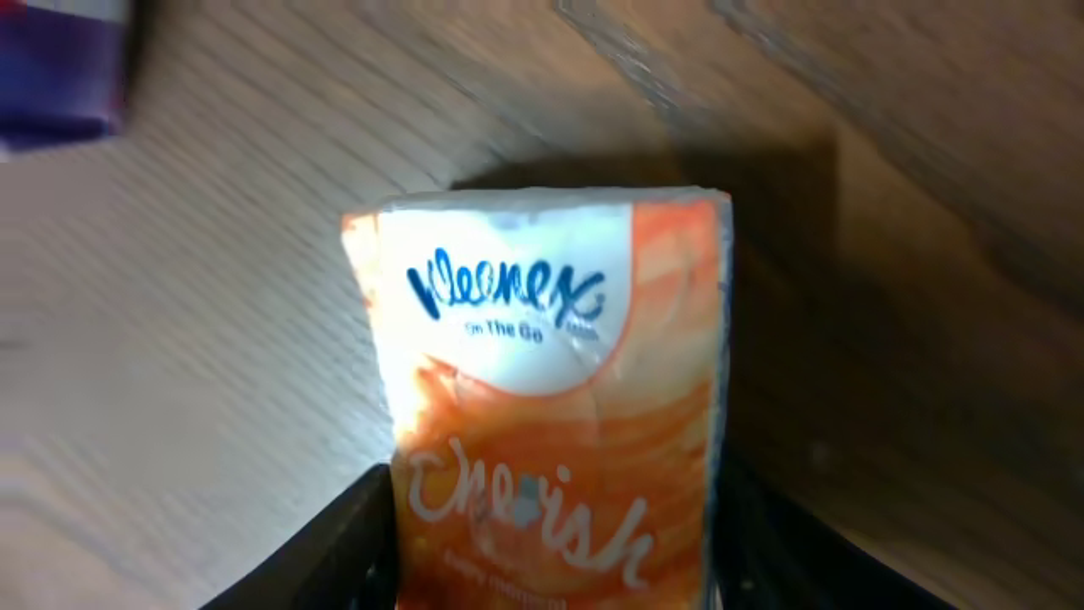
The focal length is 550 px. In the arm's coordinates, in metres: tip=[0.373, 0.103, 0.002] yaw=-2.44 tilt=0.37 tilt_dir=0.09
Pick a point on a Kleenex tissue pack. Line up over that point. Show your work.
Kleenex tissue pack: at (551, 422)
Spot straight below the gripper: (536, 504)
Gap right in the image ≈ 0.008 m
Gap up in the image ≈ 0.025 m
Image right, in the arm's axes = (cos(yaw), sin(yaw)) = (cos(-2.44), sin(-2.44)) = (-0.764, -0.645)
Image up, in the arm's axes = (-sin(yaw), cos(yaw)) = (0.645, -0.764)
Move = gap right * image right + gap up * image up = 0.008 * (-0.764, -0.645) + 0.025 * (0.645, -0.764) = (0.010, -0.024) m
Goal = tip + move = (0.373, 0.103) + (0.010, -0.024) = (0.383, 0.079) m
Length of the move = sqrt(0.010^2 + (-0.024)^2) = 0.026 m
Already lined up (within 0.02 m)? 0.026 >= 0.02, so no
